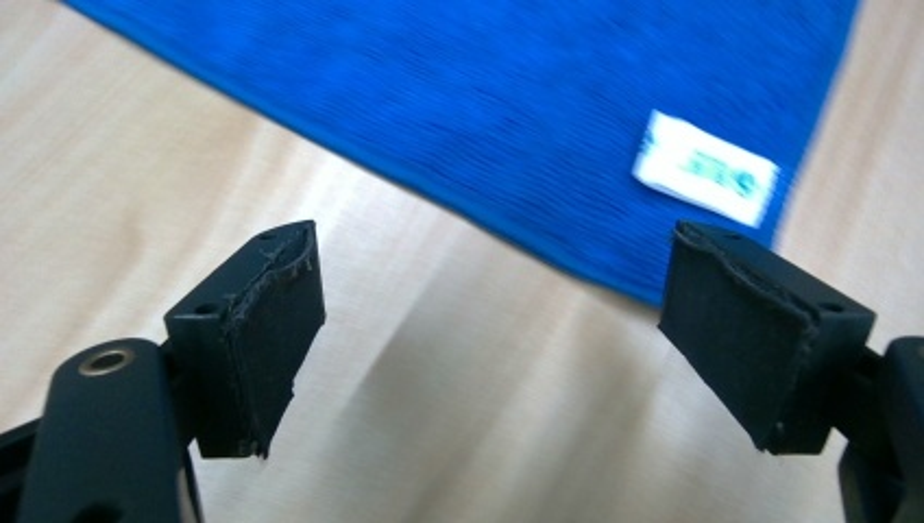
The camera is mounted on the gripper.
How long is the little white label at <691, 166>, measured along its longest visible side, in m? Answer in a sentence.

The longest visible dimension of the little white label at <691, 166> is 0.036 meters.

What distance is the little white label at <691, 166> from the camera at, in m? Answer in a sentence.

In camera coordinates, the little white label at <691, 166> has a depth of 0.133 meters.

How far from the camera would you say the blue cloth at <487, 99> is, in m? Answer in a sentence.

Measured from the camera, the blue cloth at <487, 99> is 0.146 meters away.

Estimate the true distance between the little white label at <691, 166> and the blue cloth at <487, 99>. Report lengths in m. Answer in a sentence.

As the crow flies, the little white label at <691, 166> to the blue cloth at <487, 99> is 0.063 meters.

